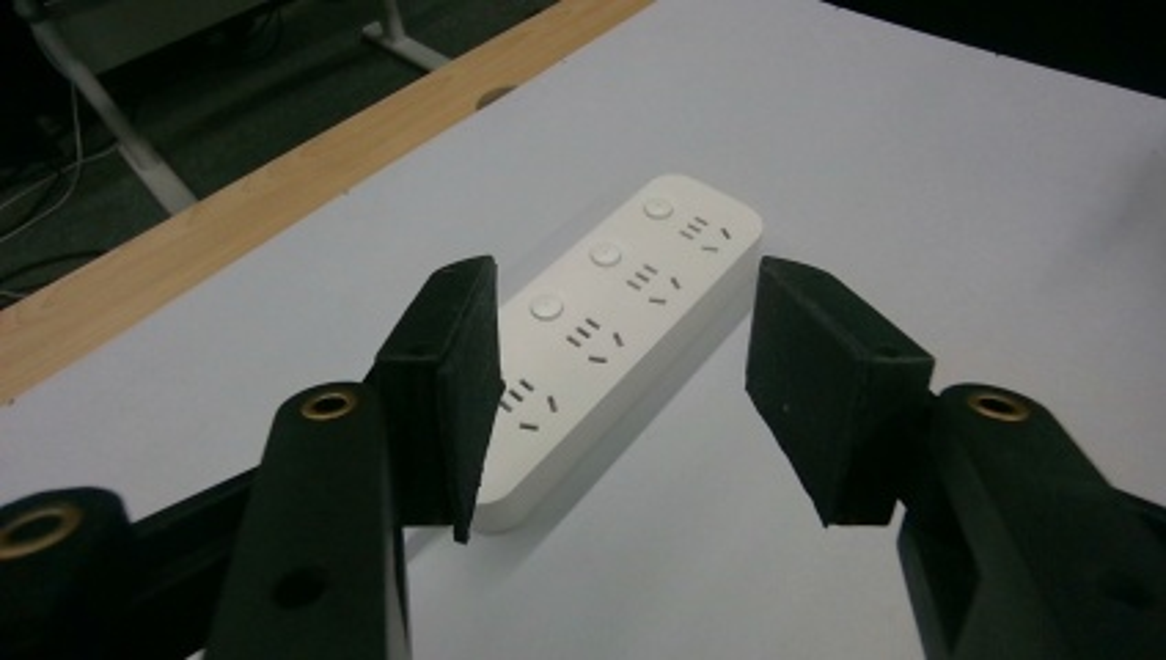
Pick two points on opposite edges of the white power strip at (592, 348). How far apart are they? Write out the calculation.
Physical span ≈ 7.4 cm
Edge pixels: (527, 286), (640, 394)
Span in pixels = √((640 − 527)² + (394 − 286)²) = 156 px
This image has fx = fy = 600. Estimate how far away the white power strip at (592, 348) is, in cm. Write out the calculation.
Distance = focal length × physical span ÷ span in pixels = 600 × 7.4 ÷ 156 = 28.5 cm
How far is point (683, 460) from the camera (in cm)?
26.2
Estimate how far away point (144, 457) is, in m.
0.28
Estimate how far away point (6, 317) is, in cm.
36.0
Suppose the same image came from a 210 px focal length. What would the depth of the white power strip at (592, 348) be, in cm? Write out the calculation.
Distance = focal length × physical span ÷ span in pixels = 210 × 7.4 ÷ 156 = 10.0 cm
